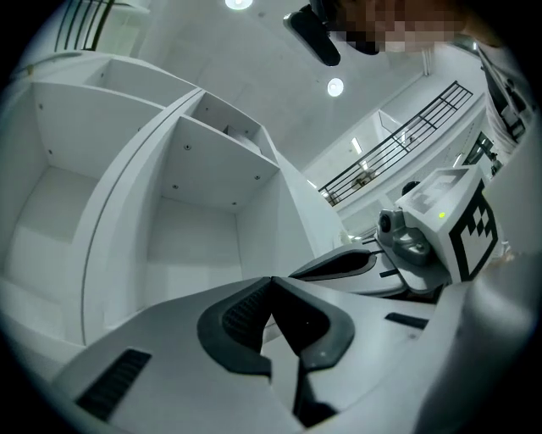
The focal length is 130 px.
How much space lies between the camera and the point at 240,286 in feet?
0.270

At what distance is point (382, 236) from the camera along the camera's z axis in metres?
0.097

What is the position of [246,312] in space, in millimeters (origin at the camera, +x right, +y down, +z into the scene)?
(-17, 63, 71)

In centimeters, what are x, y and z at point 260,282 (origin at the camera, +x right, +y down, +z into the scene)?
(-0.9, 5.2, 9.2)

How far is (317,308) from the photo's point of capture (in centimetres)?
5.6

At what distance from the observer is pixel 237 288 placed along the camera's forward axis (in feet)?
0.254

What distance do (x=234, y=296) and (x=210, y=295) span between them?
14 mm

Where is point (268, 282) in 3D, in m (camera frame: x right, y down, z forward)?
(-0.003, 0.054, 0.096)

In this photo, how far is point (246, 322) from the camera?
7.1cm

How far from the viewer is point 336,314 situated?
0.047 metres

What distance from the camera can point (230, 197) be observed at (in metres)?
0.390

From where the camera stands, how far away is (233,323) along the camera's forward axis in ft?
0.193

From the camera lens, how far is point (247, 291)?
77mm
